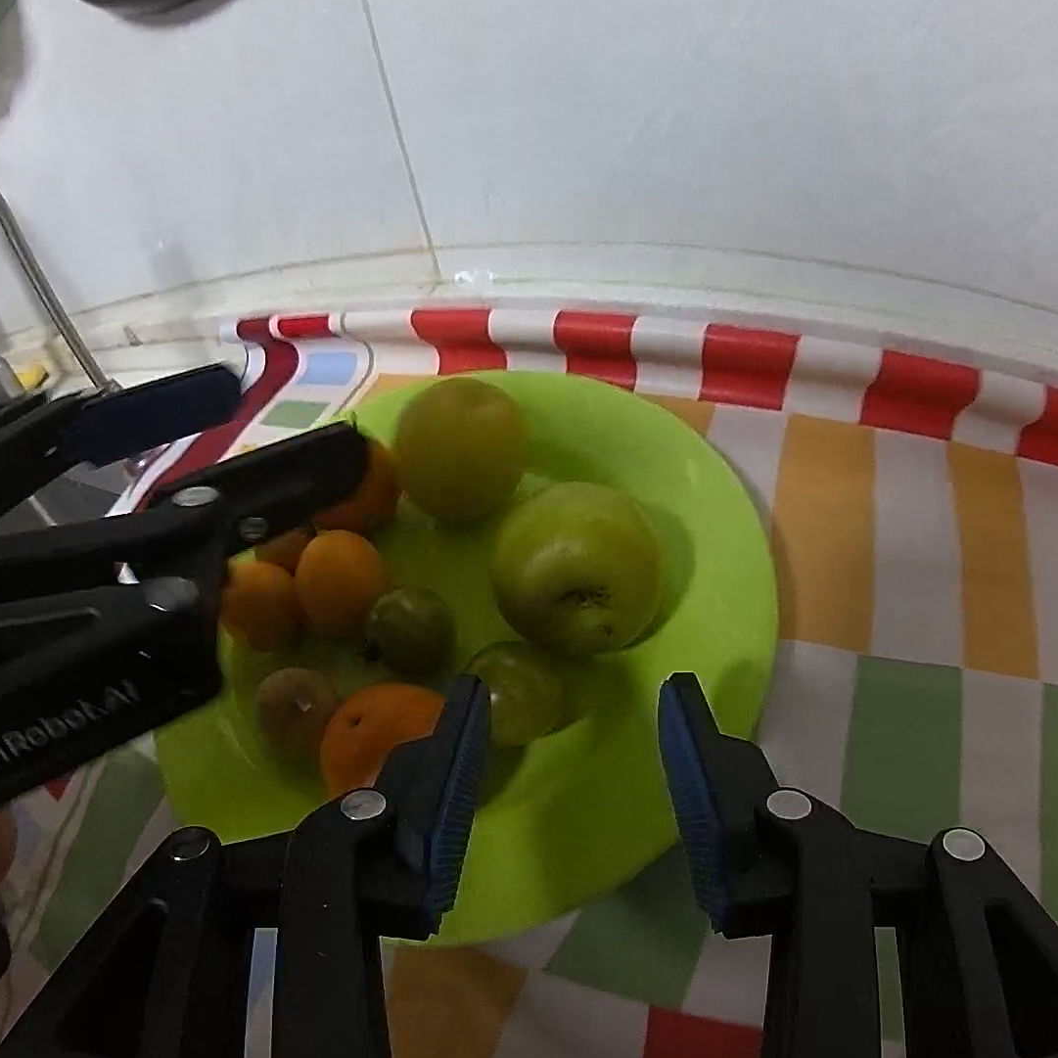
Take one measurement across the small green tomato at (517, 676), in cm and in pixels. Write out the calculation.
True span: about 2.9 cm
Edge pixels: (503, 641), (541, 737)
Span in pixels = sqrt((541 - 503)^2 + (737 - 641)^2) = 103 px
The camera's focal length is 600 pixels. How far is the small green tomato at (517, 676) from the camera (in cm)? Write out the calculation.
Distance = focal length * true span / span in pixels = 600 * 2.9 / 103 = 16.9 cm
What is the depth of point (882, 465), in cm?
21.9
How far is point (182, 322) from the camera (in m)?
0.344
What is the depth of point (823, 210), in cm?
19.5
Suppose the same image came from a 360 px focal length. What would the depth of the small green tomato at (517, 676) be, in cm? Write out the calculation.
Distance = focal length * true span / span in pixels = 360 * 2.9 / 103 = 10.1 cm
